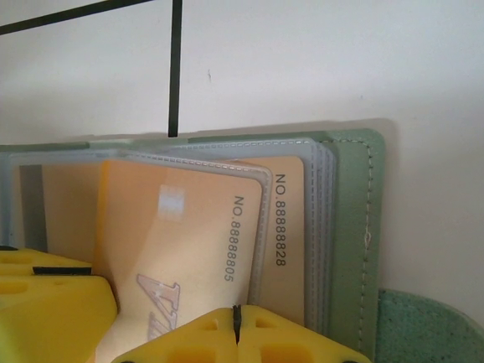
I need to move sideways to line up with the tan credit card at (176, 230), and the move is 1.9 cm left.
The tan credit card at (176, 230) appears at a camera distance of 10.0 cm.
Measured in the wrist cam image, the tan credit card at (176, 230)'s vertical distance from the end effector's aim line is 2.0 cm up.
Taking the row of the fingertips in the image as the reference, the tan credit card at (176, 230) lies above it.
